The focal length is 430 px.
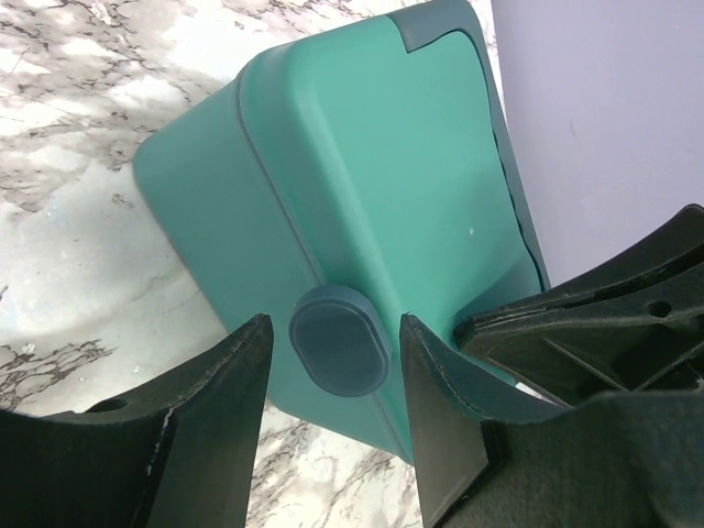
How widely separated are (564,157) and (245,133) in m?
0.564

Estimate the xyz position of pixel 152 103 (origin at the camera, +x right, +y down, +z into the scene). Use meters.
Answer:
(-0.121, -0.098, 0.254)

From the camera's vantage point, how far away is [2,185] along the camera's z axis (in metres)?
0.203

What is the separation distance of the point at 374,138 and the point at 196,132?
0.079 m

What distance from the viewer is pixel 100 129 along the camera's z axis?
23.4 cm

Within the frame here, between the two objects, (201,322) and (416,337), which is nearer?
(416,337)

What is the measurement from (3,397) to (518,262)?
0.276m

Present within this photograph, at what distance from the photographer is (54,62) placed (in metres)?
0.219

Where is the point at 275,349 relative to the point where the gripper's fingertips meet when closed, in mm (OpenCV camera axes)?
(-40, 27, 101)

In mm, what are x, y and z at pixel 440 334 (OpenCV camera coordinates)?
(38, 30, 195)

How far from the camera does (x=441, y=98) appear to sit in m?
0.200

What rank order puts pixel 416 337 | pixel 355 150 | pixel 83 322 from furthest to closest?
1. pixel 83 322
2. pixel 355 150
3. pixel 416 337

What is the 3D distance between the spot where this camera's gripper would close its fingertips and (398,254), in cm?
4.4

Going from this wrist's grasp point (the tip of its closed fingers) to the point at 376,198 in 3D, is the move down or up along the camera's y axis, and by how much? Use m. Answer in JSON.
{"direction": "up", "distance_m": 0.046}

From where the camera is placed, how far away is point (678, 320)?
17.4 centimetres

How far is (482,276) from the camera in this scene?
0.223 m

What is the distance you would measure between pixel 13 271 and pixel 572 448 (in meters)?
0.249

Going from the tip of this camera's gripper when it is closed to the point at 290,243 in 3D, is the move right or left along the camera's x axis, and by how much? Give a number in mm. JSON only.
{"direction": "left", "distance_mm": 20}

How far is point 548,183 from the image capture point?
624 millimetres

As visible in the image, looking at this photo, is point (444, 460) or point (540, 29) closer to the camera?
point (444, 460)

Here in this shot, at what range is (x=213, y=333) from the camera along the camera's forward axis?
0.280 meters

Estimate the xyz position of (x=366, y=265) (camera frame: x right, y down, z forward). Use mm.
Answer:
(4, -1, 168)

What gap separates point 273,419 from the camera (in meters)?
0.311

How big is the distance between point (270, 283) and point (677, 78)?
558 mm

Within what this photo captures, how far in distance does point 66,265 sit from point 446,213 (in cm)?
19.4

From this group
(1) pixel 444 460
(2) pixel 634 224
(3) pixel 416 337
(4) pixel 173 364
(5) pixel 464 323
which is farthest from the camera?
(2) pixel 634 224

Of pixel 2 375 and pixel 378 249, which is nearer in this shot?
pixel 378 249
